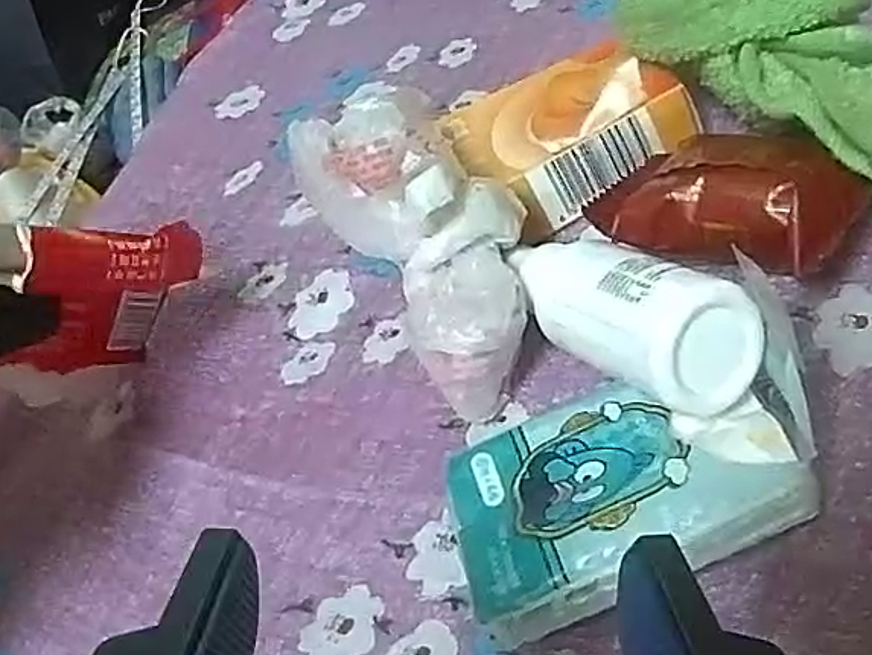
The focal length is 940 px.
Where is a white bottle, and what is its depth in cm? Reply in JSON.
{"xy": [682, 334], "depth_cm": 18.4}
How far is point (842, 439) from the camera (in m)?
0.199
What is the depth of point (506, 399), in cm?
25.2
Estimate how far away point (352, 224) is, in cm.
26.2
